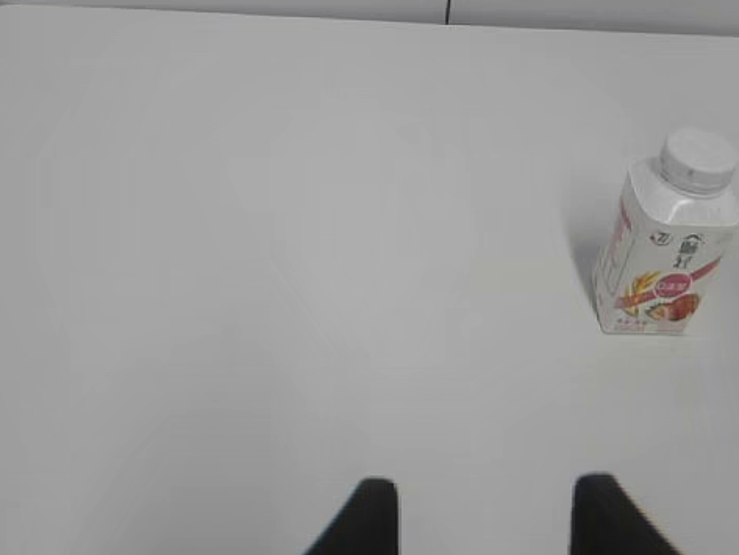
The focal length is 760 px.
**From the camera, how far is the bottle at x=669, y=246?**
Roughly 13.5 in.

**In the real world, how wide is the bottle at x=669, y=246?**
Best guess: 2.0 in.

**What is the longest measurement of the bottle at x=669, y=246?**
Maybe 4.1 in.

